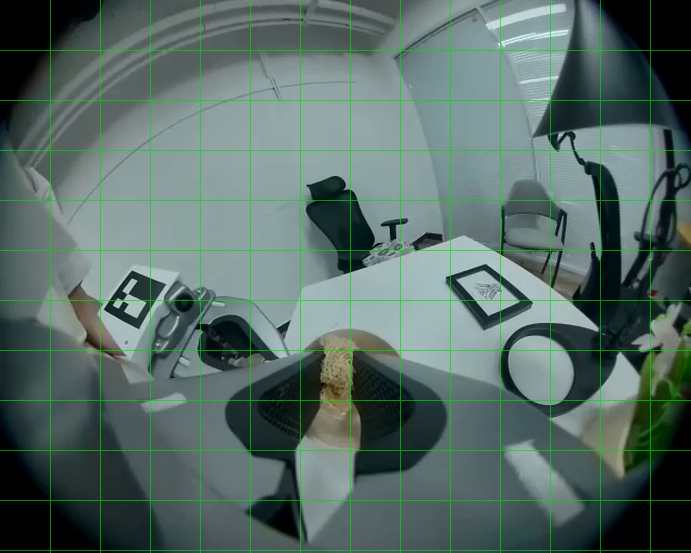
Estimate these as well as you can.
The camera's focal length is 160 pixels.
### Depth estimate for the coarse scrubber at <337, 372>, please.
Roughly 9 cm.

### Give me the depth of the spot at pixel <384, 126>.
Roughly 131 cm.

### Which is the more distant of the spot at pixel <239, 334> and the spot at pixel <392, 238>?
The spot at pixel <392, 238>.

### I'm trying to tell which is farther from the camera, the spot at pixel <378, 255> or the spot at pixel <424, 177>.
The spot at pixel <424, 177>.

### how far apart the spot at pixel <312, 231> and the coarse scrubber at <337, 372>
Roughly 139 cm.

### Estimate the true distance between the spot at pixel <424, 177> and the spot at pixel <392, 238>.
Roughly 98 cm.

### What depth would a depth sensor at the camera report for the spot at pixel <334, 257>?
Roughly 154 cm.

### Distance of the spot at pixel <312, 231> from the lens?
Roughly 140 cm.

